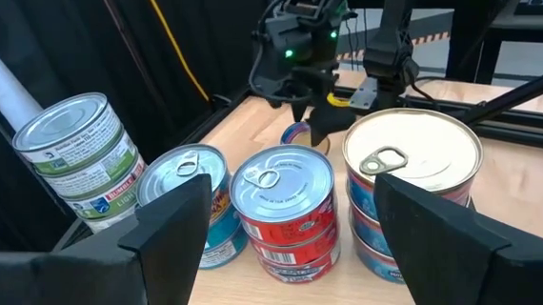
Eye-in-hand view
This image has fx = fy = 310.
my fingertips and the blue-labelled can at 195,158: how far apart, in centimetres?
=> 20.7
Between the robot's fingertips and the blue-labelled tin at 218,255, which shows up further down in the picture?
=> the blue-labelled tin at 218,255
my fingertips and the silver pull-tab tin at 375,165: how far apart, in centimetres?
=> 11.9
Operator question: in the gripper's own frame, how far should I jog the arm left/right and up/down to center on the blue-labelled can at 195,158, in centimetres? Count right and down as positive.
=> (-7.5, 6.8)
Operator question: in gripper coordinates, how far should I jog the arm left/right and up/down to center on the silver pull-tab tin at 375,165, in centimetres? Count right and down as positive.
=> (6.7, 3.3)
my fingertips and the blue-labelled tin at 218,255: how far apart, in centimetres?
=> 22.0
